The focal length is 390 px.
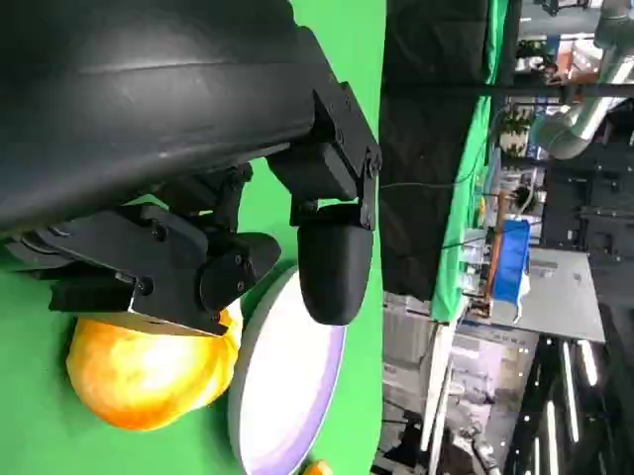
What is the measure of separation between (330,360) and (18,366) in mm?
318

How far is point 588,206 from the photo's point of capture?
218.5cm

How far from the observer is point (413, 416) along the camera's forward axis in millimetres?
3674

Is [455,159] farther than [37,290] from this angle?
Yes

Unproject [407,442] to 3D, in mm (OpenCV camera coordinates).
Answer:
(634, 1523, 2879)

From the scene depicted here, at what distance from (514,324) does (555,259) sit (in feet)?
1.619

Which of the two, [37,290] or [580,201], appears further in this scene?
[580,201]

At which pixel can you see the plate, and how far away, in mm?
(288, 397), 374 mm

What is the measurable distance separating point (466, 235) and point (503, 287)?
0.231 m

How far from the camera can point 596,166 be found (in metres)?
2.201

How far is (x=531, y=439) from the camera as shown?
17.900 ft

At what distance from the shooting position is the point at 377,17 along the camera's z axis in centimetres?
48.0

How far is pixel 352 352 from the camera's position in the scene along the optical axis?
560 millimetres

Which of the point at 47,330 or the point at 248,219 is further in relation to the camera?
the point at 248,219

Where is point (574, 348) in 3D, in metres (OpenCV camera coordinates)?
(3.566, 1.566, 5.469)

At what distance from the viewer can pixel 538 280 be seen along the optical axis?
1532 millimetres

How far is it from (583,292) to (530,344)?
4.891 m

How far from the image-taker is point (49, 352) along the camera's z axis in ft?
0.516
